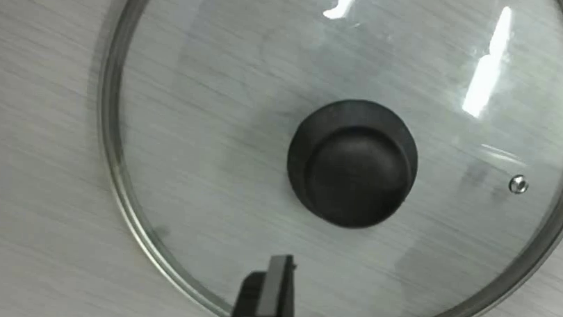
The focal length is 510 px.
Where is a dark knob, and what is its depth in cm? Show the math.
Location: (354, 151)
Edges: (295, 133), (409, 190)
Apparent span = sqrt((409 - 295)^2 + (190 - 133)^2) = 127 px
Physical span ≈ 5.9 cm
Depth = focal length * physical span / apparent span = 510 * 5.9 / 127 = 23.7 cm
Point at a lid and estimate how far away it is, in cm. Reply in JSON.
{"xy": [351, 106], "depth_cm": 22.5}
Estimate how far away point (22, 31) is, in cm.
24.2
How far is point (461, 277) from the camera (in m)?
0.295
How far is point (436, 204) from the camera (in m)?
0.278
